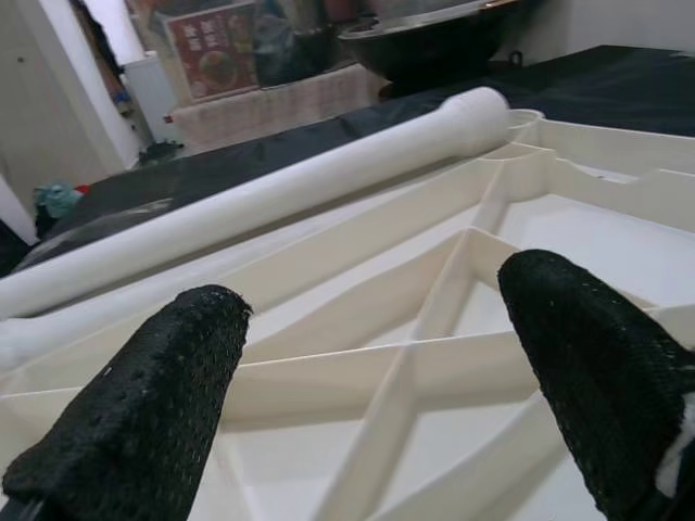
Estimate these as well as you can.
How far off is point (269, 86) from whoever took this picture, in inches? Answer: 39.4 inches
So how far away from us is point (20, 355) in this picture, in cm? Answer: 23.1 centimeters
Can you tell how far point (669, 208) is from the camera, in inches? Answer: 9.4 inches
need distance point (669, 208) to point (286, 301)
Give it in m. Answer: 0.219 meters
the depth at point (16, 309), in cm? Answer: 26.1 centimeters
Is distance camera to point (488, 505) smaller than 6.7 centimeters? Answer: no
